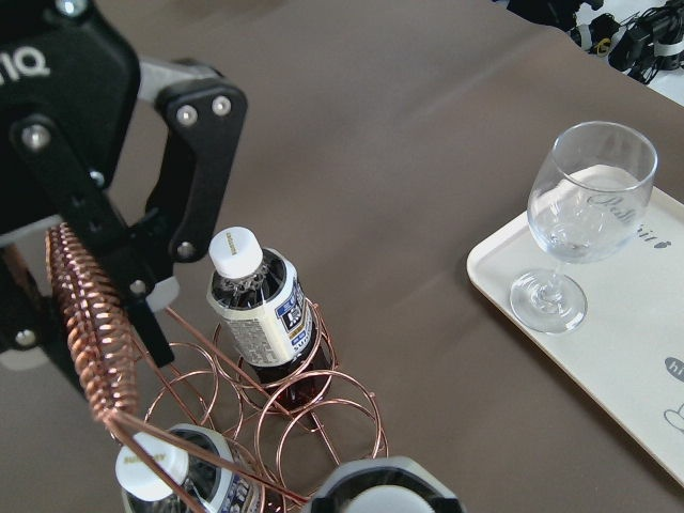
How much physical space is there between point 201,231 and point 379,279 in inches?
14.66

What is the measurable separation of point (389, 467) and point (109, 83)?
0.133 m

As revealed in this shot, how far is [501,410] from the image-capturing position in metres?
0.426

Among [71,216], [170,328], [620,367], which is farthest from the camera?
[170,328]

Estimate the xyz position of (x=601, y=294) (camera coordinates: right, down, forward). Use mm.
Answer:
(245, 38, 469)

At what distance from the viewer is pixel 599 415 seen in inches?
16.22

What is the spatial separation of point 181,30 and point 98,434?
698 mm

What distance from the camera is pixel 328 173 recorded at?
617 millimetres

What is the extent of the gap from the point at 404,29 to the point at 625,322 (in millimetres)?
541

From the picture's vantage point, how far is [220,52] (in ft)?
2.652

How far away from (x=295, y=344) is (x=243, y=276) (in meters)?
0.082

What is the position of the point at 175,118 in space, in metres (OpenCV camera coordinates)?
(-0.045, -0.037, 0.132)

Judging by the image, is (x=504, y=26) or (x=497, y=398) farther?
(x=504, y=26)

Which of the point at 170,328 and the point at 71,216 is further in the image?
the point at 170,328

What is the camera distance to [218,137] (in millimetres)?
142

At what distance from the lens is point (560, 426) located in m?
0.411

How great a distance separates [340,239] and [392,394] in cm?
18.6

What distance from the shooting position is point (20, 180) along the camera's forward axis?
0.402 feet

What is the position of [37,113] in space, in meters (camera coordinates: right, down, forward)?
(-0.071, -0.033, 0.114)

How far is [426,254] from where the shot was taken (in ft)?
1.730

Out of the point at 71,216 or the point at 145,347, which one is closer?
the point at 71,216

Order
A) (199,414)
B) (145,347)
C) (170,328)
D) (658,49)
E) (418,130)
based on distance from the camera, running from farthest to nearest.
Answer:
(658,49) → (418,130) → (170,328) → (199,414) → (145,347)

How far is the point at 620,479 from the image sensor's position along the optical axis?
383 millimetres
